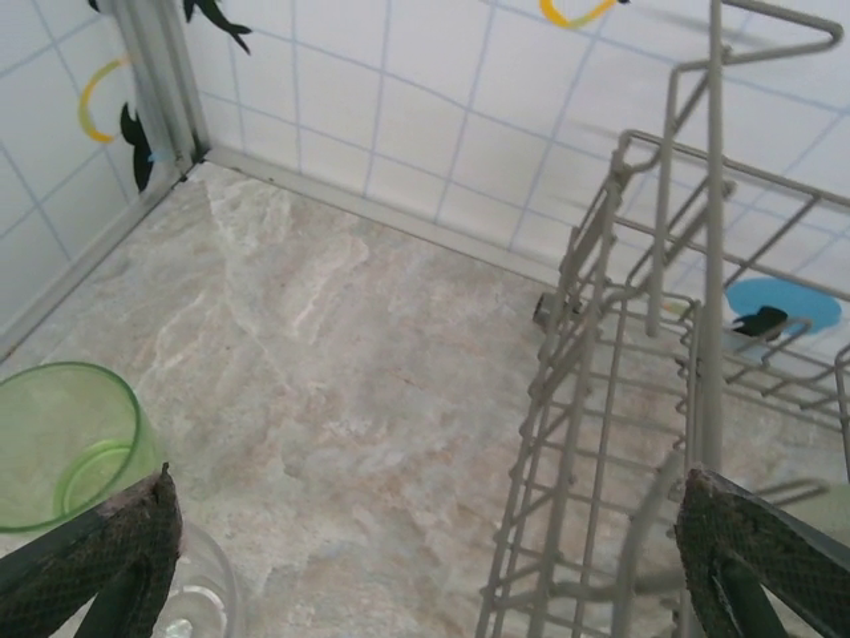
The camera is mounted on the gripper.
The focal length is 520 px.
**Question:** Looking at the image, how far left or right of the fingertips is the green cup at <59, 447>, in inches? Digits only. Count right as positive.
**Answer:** -8.7

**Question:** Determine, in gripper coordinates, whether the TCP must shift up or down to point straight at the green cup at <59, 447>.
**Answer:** down

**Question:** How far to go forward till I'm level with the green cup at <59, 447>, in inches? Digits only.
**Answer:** 6.6

